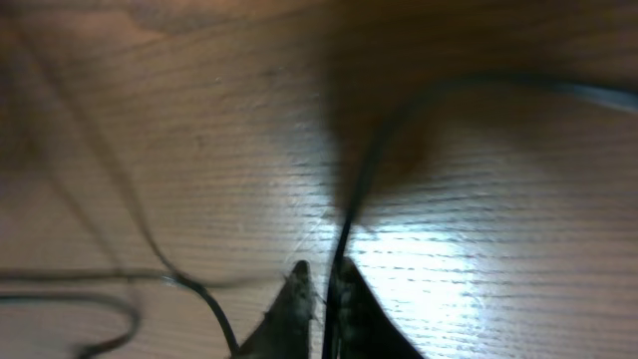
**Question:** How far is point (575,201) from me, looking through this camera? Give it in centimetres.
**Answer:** Approximately 9.2 cm

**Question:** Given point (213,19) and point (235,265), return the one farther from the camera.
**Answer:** Point (235,265)

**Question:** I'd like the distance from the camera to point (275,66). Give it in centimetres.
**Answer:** Approximately 10.3 cm

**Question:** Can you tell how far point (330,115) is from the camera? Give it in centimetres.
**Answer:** Approximately 10.3 cm

